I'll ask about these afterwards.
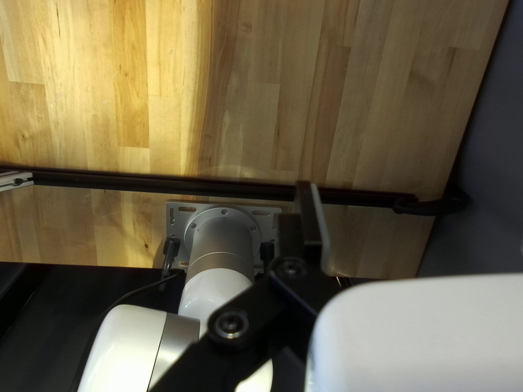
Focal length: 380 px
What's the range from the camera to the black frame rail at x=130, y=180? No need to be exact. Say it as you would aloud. Fifty-eight centimetres
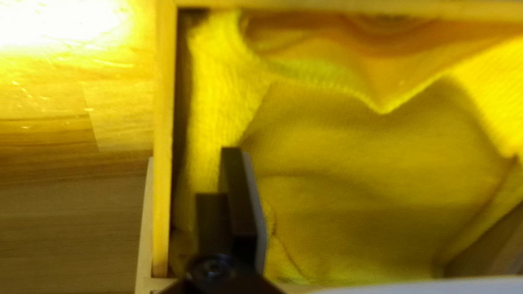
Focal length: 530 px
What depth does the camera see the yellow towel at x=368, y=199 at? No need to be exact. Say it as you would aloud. Twenty-two centimetres
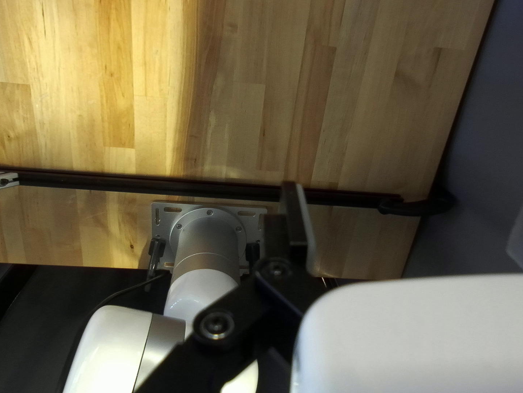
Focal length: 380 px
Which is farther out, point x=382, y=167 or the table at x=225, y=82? Point x=382, y=167
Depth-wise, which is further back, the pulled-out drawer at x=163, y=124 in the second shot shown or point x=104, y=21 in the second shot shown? Point x=104, y=21 in the second shot shown
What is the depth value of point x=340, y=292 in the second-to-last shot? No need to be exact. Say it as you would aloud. Eight centimetres
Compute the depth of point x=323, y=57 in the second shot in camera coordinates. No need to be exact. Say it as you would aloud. Sixteen centimetres
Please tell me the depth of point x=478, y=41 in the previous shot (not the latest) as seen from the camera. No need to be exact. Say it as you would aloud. Seventeen centimetres
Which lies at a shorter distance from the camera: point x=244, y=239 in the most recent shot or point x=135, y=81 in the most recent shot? Point x=135, y=81 in the most recent shot
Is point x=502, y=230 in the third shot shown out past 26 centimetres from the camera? Yep
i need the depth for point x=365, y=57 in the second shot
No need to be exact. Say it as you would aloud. Seventeen centimetres
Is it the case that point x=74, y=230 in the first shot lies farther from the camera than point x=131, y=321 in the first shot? Yep
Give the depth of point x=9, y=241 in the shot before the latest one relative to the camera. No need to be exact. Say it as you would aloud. Thirty-two centimetres
